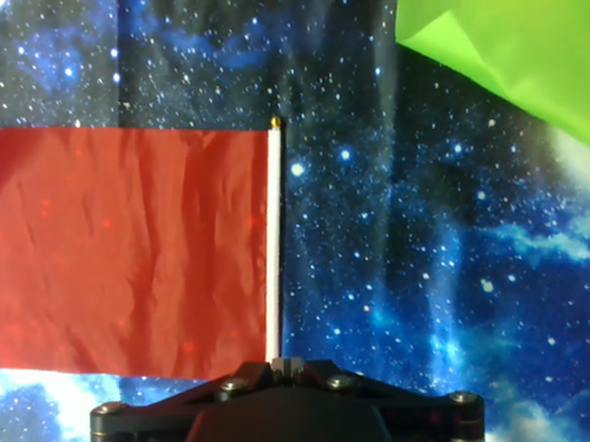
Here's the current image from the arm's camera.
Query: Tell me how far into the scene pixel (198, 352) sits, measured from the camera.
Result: around 44.9cm
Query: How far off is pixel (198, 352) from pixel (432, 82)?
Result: around 27.7cm
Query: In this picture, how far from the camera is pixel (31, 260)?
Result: around 45.3cm
